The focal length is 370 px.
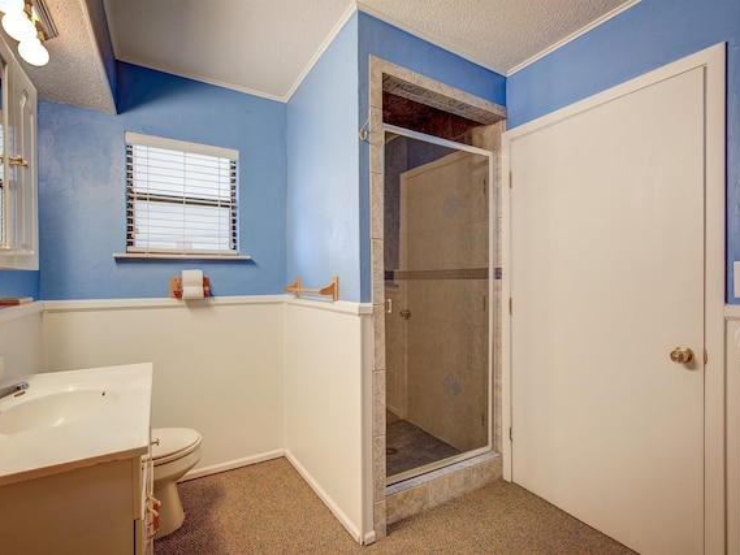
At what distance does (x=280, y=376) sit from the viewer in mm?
2573

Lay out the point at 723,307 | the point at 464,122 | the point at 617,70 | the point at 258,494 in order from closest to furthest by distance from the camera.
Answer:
1. the point at 723,307
2. the point at 617,70
3. the point at 258,494
4. the point at 464,122

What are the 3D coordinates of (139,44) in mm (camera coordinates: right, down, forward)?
(-1205, -1221, 1992)

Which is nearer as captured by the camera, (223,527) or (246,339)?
(223,527)

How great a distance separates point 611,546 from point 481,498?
616 millimetres

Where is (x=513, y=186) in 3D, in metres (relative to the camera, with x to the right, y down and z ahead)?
(0.84, -0.53, 2.15)

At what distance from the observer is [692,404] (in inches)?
56.8

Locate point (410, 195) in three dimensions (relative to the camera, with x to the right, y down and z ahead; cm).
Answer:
(24, -48, 217)

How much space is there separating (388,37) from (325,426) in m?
2.02

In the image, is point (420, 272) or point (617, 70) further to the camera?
point (420, 272)

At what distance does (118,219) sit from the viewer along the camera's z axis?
214cm

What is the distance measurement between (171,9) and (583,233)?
7.24 ft

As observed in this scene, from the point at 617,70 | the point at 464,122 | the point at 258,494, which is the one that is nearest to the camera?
the point at 617,70

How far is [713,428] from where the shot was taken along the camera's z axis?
4.52 feet

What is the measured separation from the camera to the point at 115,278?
7.02 feet

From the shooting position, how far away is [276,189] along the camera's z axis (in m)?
2.57

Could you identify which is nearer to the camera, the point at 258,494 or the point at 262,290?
the point at 258,494

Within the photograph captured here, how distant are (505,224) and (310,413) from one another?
1.61 metres

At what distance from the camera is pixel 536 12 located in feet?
5.60

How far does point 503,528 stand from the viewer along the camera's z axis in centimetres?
178

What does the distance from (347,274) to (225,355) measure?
113 centimetres

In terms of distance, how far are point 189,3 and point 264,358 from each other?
6.44 ft

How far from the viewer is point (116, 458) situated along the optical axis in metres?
0.90
